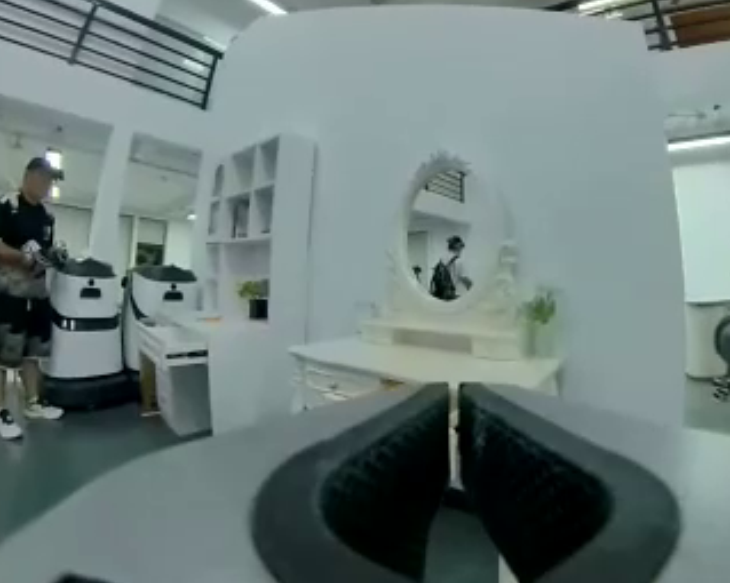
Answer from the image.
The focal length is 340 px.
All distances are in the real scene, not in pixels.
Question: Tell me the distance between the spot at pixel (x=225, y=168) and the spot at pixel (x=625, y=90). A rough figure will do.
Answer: 8 feet

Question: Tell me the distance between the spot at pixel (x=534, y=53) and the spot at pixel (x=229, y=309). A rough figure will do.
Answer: 8 feet

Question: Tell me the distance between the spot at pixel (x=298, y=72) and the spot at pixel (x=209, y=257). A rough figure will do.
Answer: 5 feet

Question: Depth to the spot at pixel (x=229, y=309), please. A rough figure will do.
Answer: 8 feet

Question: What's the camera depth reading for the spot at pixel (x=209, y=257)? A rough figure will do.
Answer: 8 feet

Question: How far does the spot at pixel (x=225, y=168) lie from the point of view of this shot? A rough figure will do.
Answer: 8 feet

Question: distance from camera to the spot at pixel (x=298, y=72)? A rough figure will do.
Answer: 8 feet

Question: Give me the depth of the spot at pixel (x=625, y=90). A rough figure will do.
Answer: 3 feet

